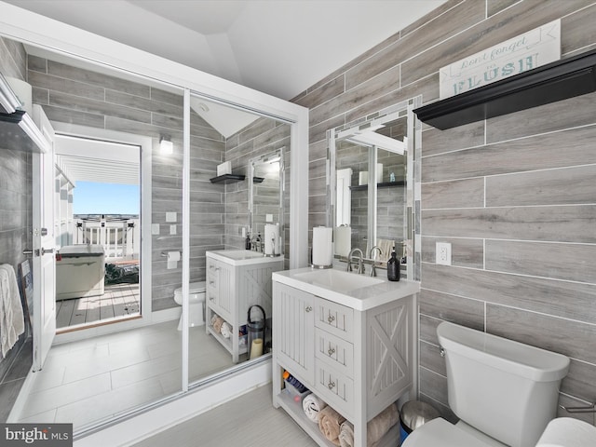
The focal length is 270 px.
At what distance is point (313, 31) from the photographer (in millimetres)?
2010

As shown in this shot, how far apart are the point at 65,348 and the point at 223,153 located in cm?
158

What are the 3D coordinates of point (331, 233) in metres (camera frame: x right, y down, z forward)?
(0.26, 0.08, 2.14)

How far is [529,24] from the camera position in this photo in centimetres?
124

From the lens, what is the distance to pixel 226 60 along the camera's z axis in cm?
250

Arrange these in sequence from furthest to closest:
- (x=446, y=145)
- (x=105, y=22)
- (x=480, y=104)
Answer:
1. (x=105, y=22)
2. (x=446, y=145)
3. (x=480, y=104)

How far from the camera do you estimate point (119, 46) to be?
1.58 m

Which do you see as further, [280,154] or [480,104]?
[280,154]

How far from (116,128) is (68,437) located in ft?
5.84

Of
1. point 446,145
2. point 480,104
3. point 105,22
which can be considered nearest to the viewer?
point 480,104

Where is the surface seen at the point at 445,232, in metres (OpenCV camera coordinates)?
(0.83, 0.05, 1.53)

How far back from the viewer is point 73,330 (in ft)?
5.25

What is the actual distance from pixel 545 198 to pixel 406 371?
1.15 metres

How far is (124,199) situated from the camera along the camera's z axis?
174cm

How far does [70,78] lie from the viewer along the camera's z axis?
152cm

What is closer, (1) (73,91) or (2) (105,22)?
(1) (73,91)

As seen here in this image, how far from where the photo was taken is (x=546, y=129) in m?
1.19

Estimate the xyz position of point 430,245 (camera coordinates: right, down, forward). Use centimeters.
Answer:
(78, 13, 160)

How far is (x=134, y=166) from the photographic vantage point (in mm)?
1815

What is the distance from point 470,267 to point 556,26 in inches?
44.2

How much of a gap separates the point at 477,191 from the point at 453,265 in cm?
42

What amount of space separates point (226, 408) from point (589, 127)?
2510 mm
